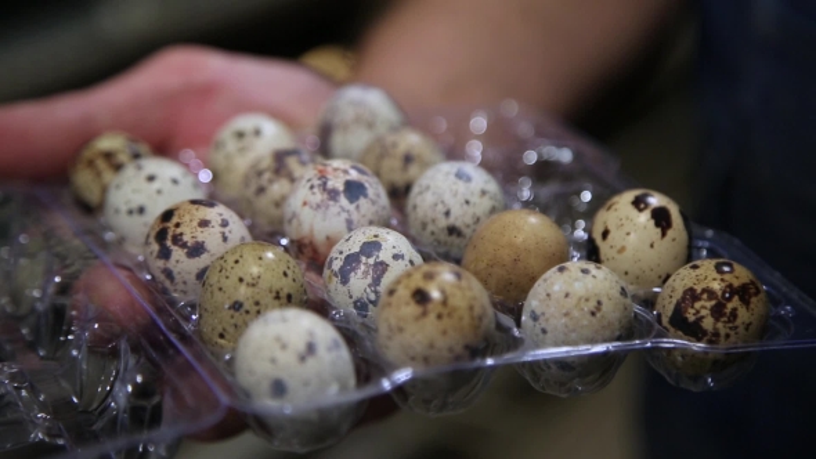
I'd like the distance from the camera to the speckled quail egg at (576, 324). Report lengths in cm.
30.9 centimeters
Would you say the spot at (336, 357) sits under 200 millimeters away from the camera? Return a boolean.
false
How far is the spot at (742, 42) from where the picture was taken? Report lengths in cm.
39.4 centimeters
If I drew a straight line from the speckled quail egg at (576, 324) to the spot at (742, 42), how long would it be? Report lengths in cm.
12.8 centimeters
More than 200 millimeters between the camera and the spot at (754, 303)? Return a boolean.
true
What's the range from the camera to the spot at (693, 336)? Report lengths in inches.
12.4 inches
